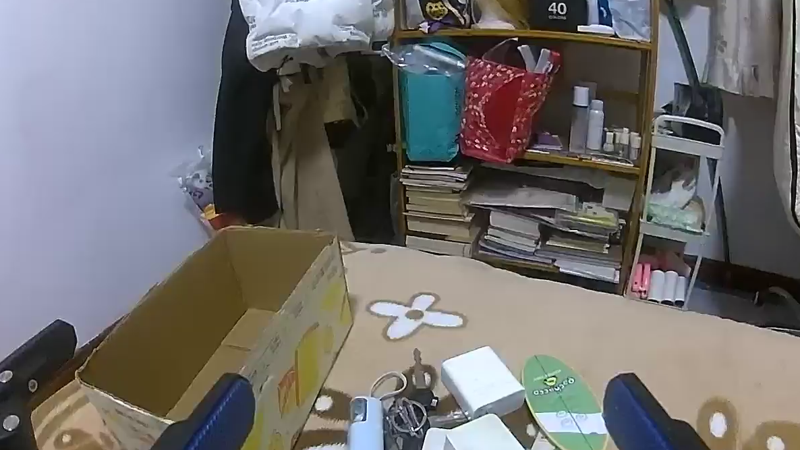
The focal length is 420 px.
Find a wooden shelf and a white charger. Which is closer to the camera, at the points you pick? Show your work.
Wooden shelf: pixel (590, 162), depth ≈ 99.1 cm
White charger: pixel (481, 382), depth ≈ 34.3 cm
Comparison: 34.3 < 99.1
Closer to the camera: white charger
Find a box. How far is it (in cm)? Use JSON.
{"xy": [303, 362], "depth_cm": 33.2}
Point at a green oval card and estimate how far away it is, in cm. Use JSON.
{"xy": [562, 416], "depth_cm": 30.9}
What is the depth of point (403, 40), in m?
1.02
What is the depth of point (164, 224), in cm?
110.8
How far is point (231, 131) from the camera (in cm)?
101.6
